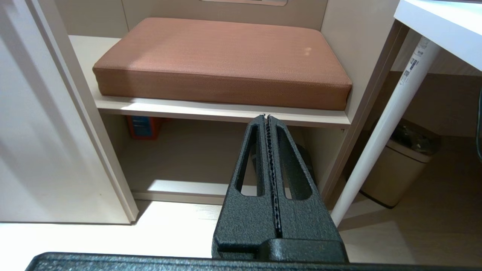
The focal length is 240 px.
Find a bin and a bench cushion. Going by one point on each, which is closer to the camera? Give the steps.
Bin: pixel (397, 171), depth ~ 84.5 cm
Bench cushion: pixel (226, 57), depth ~ 70.2 cm
Compare the depths: 70.2 < 84.5
Closer to the camera: bench cushion
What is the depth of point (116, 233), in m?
0.824
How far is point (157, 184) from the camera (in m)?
0.907
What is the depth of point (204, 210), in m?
0.909
